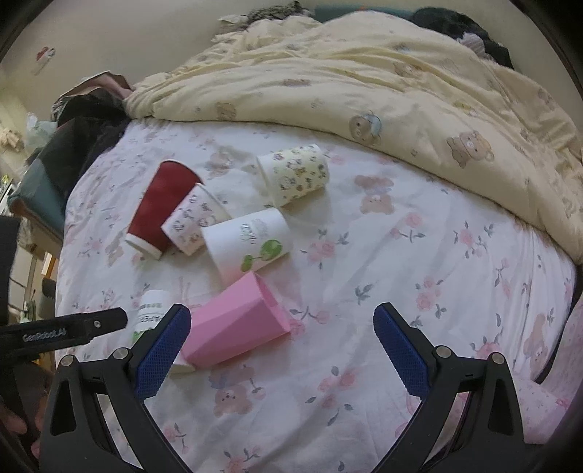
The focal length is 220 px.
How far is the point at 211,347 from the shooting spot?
0.17m

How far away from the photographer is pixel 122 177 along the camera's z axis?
1.372 ft

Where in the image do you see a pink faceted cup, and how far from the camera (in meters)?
(237, 323), 0.167 meters

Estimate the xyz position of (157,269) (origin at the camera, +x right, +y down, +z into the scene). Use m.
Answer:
(-0.173, 0.037, 0.277)

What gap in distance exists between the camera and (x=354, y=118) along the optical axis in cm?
27.1

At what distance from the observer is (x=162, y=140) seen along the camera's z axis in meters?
0.47

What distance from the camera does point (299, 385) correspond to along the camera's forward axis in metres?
0.17

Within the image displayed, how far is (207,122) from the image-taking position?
1.478ft

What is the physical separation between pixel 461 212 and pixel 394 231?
101mm

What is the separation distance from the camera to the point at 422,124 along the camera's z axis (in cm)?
23.2

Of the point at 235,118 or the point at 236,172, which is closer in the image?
the point at 236,172

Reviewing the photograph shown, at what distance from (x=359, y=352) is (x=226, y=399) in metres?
0.13

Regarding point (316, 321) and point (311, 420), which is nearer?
point (311, 420)

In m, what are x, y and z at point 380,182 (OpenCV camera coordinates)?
(0.125, -0.076, 0.259)

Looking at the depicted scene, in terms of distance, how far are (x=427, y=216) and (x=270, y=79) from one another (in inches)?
14.56

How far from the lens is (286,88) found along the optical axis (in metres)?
0.33

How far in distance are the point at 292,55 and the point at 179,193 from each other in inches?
22.27

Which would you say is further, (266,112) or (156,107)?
(156,107)

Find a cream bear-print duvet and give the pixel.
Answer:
[364, 80]
